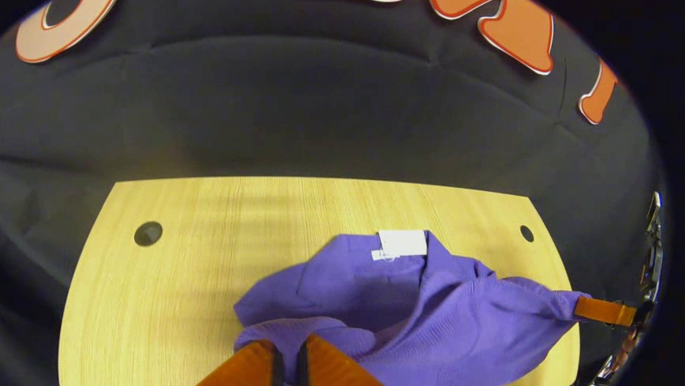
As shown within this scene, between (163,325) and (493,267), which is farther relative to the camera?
(493,267)

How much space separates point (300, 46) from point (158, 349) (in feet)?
1.55

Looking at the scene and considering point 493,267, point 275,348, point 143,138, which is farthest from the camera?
point 493,267

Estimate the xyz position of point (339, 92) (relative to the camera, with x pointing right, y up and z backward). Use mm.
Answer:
(2, 151, -312)

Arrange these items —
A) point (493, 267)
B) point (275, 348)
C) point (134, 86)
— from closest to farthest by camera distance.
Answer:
point (275, 348) → point (134, 86) → point (493, 267)

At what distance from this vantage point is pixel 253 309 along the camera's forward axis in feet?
0.95

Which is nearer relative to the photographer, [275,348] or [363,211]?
[275,348]

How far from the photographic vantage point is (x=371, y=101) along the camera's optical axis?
332 mm

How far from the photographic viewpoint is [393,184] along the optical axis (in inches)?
21.05

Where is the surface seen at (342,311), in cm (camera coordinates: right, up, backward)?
(0.6, -18.5, -31.7)

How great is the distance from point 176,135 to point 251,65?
16.9 centimetres

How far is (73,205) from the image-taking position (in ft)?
1.01

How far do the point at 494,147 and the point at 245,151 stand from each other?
0.47 meters

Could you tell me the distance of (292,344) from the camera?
11.3 cm

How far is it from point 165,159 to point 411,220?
18.39 inches

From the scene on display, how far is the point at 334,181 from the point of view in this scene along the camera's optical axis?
1.638 feet

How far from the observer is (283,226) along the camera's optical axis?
402mm

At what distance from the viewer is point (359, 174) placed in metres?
0.49

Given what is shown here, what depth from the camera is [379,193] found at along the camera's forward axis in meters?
0.51

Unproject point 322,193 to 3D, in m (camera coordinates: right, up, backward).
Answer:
(-0.038, 0.000, -0.472)

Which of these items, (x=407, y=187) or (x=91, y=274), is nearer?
(x=91, y=274)

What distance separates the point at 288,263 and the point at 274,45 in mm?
339

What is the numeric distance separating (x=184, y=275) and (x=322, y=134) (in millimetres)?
322
